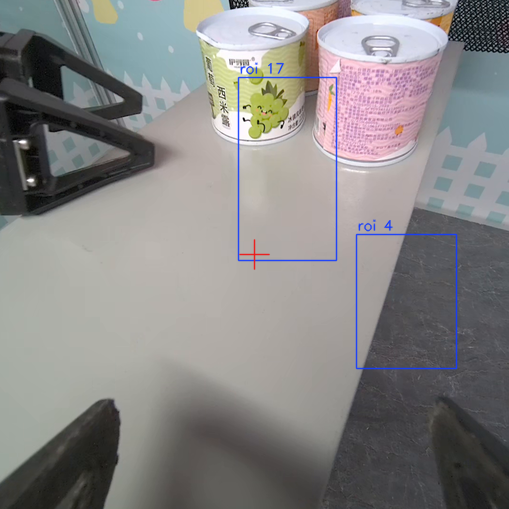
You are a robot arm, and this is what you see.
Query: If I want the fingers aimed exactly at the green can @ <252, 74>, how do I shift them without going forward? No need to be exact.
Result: Left: 11 mm; up: 84 mm.
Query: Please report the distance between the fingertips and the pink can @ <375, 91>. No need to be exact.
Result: Approx. 164 mm.
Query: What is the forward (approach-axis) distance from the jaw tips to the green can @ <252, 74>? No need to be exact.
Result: Approx. 160 mm.
